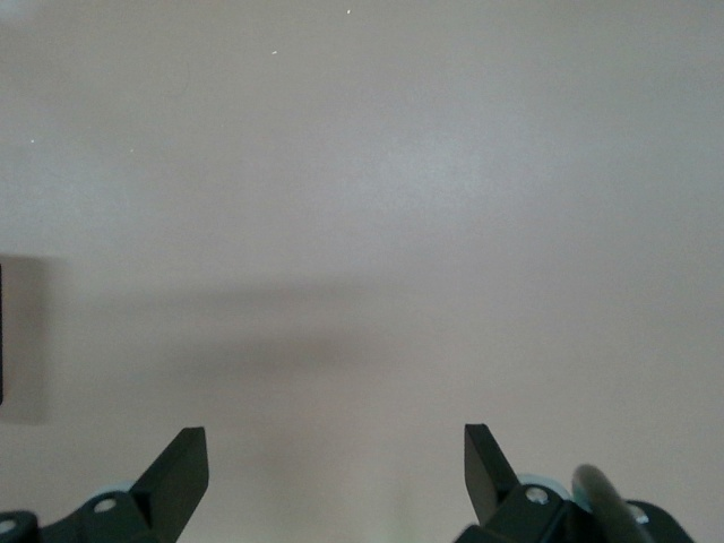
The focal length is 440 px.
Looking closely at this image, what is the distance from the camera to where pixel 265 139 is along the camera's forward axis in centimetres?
60.0

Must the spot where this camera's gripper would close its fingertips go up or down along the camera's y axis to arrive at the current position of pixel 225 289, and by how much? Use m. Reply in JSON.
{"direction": "up", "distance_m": 0.037}

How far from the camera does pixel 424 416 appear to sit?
643 millimetres

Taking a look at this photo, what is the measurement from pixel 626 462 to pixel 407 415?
337 mm

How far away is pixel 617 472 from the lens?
652 mm

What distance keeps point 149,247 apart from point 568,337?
612 millimetres

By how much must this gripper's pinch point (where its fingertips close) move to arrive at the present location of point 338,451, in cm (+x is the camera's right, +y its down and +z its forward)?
(-2.8, 20.6, 48.6)

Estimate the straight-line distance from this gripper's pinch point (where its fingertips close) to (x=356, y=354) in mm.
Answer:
472

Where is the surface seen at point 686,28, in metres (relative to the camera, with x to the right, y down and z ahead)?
(0.429, -0.326, 0.580)

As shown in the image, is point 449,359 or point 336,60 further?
point 449,359

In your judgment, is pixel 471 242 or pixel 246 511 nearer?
pixel 471 242

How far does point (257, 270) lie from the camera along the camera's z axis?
2.033ft

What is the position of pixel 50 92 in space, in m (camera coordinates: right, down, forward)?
(-0.430, -0.248, 0.594)

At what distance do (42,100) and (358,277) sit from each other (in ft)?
1.631

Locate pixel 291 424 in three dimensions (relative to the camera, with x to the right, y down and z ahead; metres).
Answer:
(-0.109, 0.224, 0.645)

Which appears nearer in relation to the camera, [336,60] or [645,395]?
[336,60]

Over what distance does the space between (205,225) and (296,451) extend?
357mm

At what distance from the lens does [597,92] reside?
1.938 ft

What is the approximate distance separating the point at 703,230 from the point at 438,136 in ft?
1.301

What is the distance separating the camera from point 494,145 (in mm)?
600

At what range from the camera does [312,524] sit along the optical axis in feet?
2.177

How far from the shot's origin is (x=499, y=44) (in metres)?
0.585

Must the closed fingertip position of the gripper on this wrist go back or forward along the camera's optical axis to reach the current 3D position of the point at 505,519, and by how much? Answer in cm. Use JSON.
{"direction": "back", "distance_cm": 6.8}

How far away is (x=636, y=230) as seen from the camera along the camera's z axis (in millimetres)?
611

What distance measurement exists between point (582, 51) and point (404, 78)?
24.2 cm
